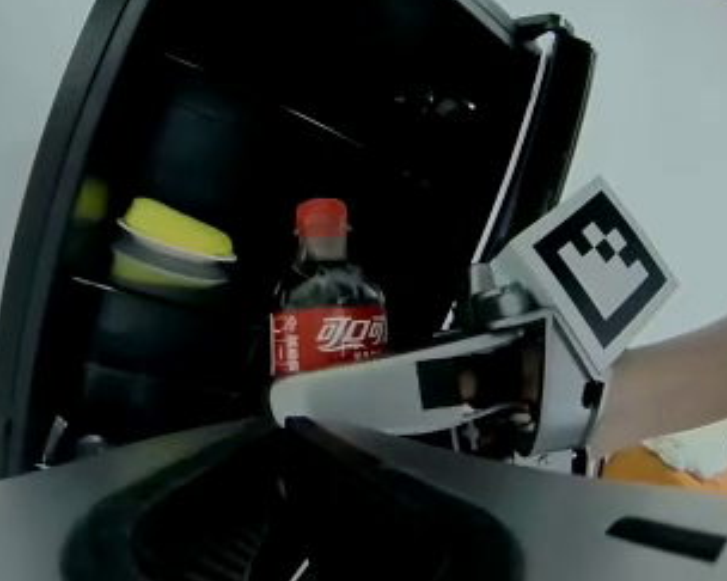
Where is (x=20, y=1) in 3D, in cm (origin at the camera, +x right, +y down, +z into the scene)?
(-47.1, -40.8, 26.4)

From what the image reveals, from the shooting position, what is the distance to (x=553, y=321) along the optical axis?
14.1 centimetres

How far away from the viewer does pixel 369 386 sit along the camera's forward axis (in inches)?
5.54

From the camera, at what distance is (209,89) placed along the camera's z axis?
16.99 inches

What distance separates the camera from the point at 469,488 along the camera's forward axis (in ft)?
0.243

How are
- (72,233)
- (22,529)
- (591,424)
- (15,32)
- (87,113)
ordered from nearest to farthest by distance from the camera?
(22,529), (591,424), (87,113), (72,233), (15,32)

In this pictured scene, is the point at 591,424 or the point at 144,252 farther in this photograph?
the point at 144,252

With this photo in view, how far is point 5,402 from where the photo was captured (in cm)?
19.3

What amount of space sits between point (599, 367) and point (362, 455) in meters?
0.102

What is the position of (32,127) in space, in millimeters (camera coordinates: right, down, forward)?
(-535, -258, 397)

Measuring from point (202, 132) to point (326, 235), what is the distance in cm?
38.8

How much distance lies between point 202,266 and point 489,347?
1.282ft

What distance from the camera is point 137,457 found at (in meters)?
0.073

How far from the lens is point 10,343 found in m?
0.183

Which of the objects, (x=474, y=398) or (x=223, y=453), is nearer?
(x=223, y=453)

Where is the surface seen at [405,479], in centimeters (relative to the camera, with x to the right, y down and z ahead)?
(1.0, 4.1, 7.8)

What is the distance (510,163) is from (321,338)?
0.905 feet

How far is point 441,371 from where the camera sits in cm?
14.3

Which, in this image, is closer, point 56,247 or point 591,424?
point 591,424

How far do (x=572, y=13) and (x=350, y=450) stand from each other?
127.2cm

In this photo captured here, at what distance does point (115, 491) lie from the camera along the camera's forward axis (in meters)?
0.058

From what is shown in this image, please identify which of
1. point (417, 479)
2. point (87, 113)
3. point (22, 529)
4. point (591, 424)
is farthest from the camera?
point (87, 113)

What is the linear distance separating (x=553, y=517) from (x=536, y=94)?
37.0 centimetres
